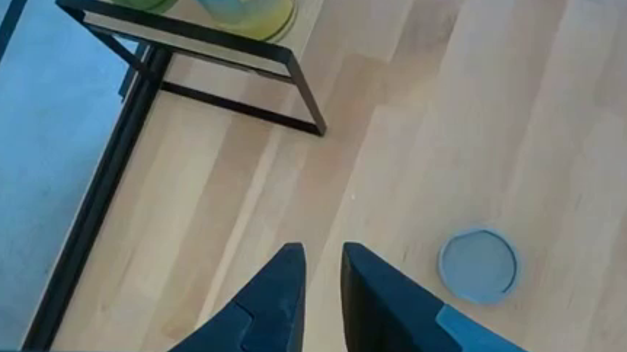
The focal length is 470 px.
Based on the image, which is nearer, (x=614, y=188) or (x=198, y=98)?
(x=614, y=188)

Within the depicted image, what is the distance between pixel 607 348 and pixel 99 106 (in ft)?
4.871

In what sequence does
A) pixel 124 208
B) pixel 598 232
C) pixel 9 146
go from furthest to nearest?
pixel 9 146, pixel 124 208, pixel 598 232

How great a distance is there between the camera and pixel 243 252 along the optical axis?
474 mm

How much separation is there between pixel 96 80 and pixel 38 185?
1.295 ft

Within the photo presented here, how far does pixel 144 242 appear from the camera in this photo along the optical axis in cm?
49.3

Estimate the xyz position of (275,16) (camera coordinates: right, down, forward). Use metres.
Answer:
(-0.027, -0.111, 0.329)

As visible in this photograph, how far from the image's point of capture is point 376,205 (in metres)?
0.463

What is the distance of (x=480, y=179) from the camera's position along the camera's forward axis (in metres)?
0.453

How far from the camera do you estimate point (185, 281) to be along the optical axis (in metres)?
0.477

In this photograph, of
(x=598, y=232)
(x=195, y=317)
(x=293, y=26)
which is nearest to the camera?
(x=293, y=26)

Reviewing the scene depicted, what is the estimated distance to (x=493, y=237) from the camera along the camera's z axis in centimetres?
41.6

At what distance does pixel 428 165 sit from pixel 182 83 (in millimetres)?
283

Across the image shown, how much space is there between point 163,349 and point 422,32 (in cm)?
41.8

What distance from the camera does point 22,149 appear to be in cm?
151.9

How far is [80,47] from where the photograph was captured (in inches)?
61.42

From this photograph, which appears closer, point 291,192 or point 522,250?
point 522,250

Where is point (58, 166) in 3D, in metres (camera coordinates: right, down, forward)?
(-0.833, -0.031, 1.472)

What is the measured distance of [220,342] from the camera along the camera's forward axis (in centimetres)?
6.0

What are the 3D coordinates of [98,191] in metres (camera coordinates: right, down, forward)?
(-0.237, 0.017, 0.498)

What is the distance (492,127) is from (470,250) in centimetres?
12.4

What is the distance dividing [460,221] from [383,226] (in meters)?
0.070

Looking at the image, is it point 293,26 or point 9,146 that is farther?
point 9,146
